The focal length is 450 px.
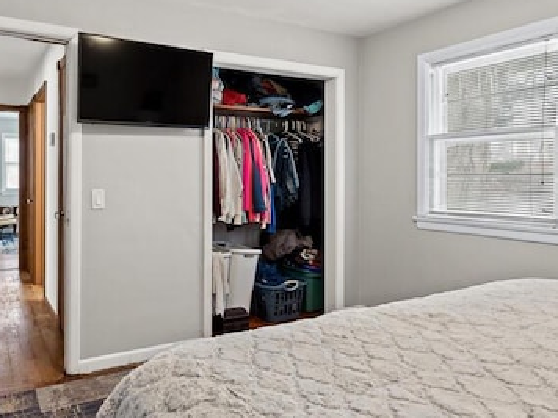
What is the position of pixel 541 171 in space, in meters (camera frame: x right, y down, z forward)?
(1.50, -0.23, 2.96)

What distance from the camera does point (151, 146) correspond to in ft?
9.20

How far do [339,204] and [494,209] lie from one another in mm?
1092

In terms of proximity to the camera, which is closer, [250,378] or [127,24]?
[250,378]

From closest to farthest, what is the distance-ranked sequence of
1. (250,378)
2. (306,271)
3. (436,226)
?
(250,378), (436,226), (306,271)

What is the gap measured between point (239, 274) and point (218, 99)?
1.40 meters

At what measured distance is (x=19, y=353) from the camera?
2809 millimetres

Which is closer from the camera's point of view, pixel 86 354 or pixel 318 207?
pixel 86 354

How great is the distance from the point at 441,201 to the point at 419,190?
163mm

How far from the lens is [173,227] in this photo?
2911mm

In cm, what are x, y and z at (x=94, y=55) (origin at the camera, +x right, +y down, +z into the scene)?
(-109, -91, 247)

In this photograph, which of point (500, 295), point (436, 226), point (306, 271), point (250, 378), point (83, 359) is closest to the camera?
point (250, 378)

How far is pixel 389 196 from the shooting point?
3.74m

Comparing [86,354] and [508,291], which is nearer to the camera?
[508,291]

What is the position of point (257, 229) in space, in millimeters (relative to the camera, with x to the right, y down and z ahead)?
(-229, 194, 4381)

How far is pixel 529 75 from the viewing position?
9.81 ft

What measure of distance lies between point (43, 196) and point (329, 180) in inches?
111

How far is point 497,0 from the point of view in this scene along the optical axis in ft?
9.95

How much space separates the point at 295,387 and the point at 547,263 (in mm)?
2396

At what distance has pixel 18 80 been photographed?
199 inches

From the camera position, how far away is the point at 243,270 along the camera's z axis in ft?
11.8

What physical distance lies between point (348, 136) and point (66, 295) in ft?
8.36

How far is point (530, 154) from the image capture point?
3009mm
